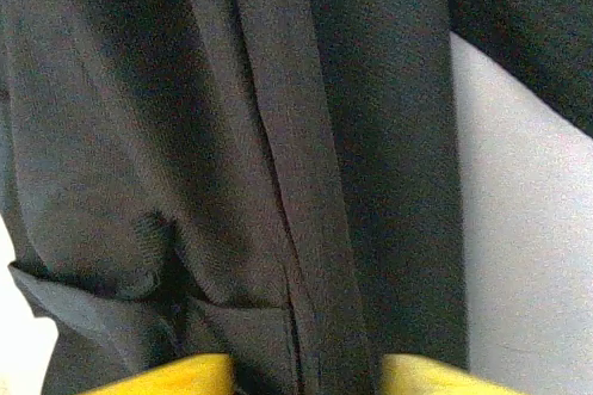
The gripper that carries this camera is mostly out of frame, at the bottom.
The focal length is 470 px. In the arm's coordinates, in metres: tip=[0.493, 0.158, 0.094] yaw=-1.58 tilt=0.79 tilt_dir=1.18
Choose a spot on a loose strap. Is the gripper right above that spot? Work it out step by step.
Loose strap: at (568, 43)
Spot straight below the gripper: (462, 289)
Gap right in the picture ≈ 0.020 m
Gap up in the picture ≈ 0.071 m
Picture right, in the arm's axes = (cos(yaw), sin(yaw)) = (cos(-1.58), sin(-1.58)) = (-0.009, -1.000)
Picture up, in the arm's axes = (-sin(yaw), cos(yaw)) = (1.000, -0.009)
Move = gap right × picture right + gap up × picture up = 0.020 × (-0.009, -1.000) + 0.071 × (1.000, -0.009) = (0.071, -0.021) m
Goal = tip + move = (0.493, 0.158) + (0.071, -0.021) = (0.564, 0.137) m
Length of the move = √(0.071² + (-0.021)²) = 0.074 m
Lined up (within 0.02 m)? 0.074 ≥ 0.02, so no
